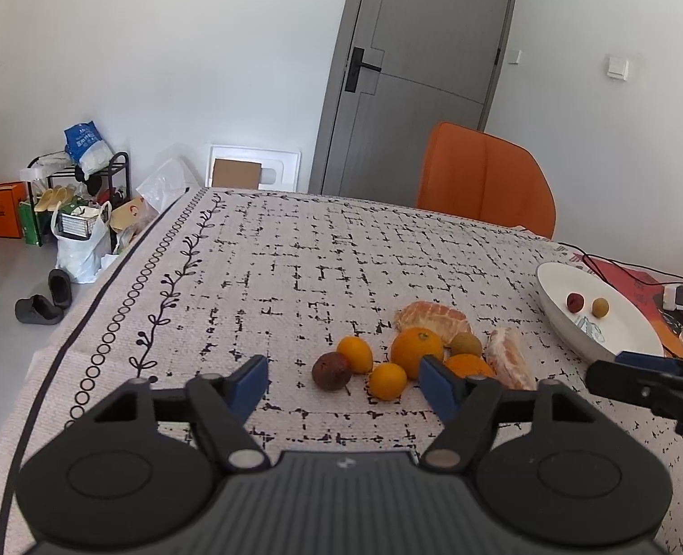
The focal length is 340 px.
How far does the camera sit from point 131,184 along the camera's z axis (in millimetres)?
1497

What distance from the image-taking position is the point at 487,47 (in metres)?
1.349

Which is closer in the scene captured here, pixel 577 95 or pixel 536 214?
pixel 536 214

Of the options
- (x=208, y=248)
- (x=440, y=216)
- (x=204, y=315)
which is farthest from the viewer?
(x=440, y=216)

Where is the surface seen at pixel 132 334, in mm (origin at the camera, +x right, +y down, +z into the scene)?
(-146, 39, 201)

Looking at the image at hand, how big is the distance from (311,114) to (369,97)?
0.962 feet

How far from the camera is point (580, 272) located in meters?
0.380

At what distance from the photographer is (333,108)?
4.844 ft

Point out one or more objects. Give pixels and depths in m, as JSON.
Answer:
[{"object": "orange chair", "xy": [484, 184], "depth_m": 0.825}, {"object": "dark passion fruit", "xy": [331, 370], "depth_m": 0.200}]

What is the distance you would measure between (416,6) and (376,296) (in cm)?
166.3

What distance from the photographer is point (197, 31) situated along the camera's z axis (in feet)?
3.832

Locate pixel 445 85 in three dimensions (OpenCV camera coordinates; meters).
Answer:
(0.528, -0.984, 1.462)

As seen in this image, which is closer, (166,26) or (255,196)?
(255,196)

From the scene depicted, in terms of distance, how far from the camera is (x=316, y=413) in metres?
0.186

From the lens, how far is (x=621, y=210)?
0.791 metres

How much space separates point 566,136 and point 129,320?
4.742ft

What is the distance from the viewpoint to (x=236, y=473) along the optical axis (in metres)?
0.055

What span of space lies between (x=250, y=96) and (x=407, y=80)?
762mm
